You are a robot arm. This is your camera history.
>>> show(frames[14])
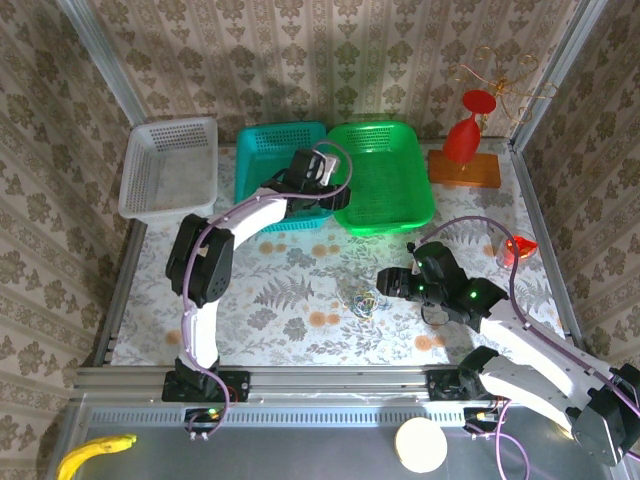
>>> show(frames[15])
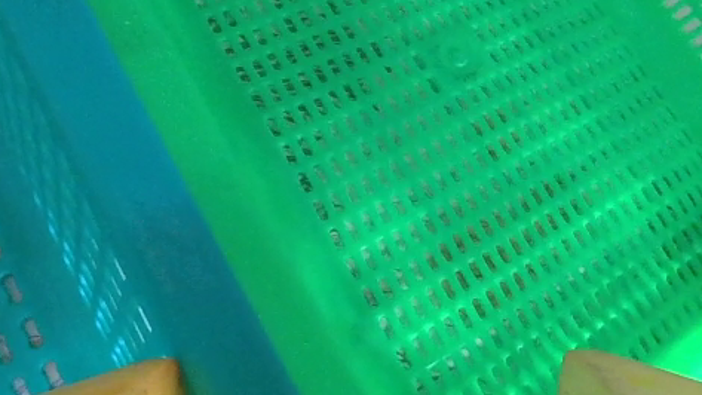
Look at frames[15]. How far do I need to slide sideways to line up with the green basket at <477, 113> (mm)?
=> right: 44 mm
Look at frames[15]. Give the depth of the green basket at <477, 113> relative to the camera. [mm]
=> 233 mm
